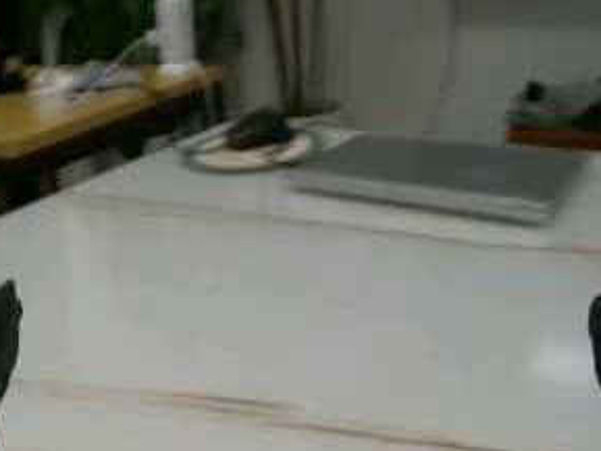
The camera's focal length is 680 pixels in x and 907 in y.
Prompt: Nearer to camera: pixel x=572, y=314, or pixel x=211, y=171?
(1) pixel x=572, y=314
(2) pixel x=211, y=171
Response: (1)

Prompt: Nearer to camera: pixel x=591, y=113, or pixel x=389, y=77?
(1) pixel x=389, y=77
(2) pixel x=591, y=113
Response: (2)

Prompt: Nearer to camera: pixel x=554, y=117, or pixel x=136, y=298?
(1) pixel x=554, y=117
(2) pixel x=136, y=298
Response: (2)

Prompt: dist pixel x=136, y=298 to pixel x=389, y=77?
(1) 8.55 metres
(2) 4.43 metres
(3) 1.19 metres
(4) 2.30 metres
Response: (4)

